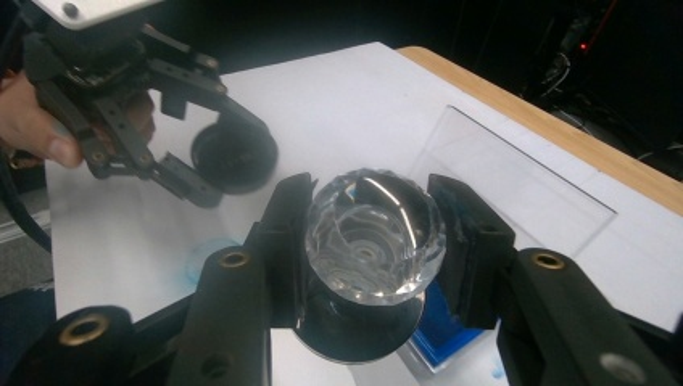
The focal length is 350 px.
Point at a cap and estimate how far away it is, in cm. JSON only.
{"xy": [235, 158], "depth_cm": 22.1}
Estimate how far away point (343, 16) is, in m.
1.243
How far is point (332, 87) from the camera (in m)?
0.479
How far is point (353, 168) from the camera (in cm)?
36.1
